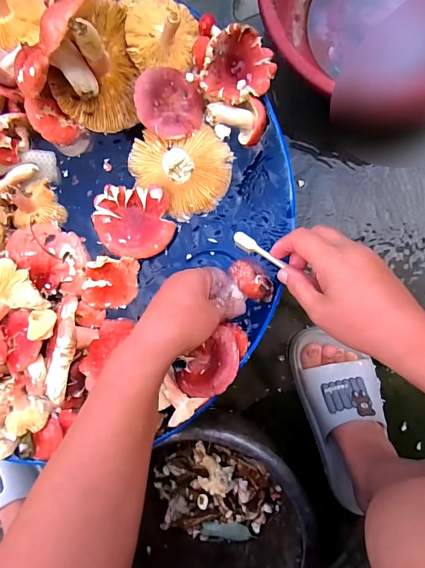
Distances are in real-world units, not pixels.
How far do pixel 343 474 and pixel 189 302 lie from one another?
1.267 ft

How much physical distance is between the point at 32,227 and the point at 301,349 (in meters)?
0.403

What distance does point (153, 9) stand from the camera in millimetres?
357

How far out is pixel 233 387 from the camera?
588 millimetres

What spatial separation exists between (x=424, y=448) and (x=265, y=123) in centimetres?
53.0

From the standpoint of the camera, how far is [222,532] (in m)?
0.565

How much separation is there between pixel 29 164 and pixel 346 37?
507mm

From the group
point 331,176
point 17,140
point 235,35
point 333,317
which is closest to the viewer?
point 333,317

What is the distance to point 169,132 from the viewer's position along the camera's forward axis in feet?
1.205

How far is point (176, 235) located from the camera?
390mm

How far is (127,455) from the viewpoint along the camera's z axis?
0.267 m

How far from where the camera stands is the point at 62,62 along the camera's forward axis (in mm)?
338

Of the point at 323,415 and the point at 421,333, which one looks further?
the point at 323,415

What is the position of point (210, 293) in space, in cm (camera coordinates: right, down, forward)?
(-0.2, 1.0, 37.8)

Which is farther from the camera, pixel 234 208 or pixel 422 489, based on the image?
pixel 234 208

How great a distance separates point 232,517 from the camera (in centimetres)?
56.6

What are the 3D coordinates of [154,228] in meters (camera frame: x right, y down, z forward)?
(-0.063, -0.061, 0.384)

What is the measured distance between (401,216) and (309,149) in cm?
17.7

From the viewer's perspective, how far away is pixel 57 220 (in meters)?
0.405

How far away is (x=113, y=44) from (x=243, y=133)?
0.533 ft

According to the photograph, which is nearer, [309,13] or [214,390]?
[214,390]

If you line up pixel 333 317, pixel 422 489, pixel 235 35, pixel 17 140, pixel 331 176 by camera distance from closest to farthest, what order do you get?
pixel 422 489, pixel 333 317, pixel 235 35, pixel 17 140, pixel 331 176

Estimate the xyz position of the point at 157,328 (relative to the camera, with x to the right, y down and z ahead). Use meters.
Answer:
(-0.049, 0.039, 0.312)
